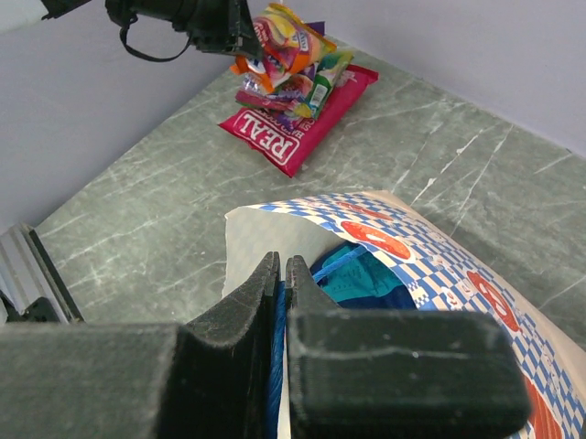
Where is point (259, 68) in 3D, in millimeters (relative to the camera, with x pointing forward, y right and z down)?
(500, -56, -208)

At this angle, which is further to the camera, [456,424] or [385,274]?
[385,274]

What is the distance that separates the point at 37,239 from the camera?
2.227 feet

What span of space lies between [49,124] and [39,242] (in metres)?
0.222

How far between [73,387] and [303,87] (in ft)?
1.854

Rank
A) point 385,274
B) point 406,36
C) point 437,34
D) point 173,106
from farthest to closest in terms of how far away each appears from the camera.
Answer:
point 173,106 > point 406,36 > point 437,34 > point 385,274

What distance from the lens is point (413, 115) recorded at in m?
0.620

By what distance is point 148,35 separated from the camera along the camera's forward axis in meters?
0.659

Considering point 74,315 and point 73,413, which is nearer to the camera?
point 73,413

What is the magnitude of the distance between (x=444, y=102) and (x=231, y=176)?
1.291 feet

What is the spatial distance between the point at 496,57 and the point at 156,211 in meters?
0.603

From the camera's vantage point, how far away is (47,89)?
0.597 m

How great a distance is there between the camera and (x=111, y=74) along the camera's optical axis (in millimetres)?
652

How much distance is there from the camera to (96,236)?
647 mm

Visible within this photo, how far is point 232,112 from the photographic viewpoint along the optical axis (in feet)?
2.354

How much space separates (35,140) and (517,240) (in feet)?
2.616

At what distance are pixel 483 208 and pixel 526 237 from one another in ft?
0.221

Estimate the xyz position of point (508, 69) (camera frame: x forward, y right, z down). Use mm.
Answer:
(520, 305, -216)

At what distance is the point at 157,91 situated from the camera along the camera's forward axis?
2.410 ft

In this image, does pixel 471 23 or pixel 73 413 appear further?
pixel 471 23

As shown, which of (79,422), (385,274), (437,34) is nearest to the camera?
(79,422)

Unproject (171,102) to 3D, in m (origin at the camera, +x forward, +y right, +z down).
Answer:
(0.770, -0.276, -0.245)

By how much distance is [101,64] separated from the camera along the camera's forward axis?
63.2cm
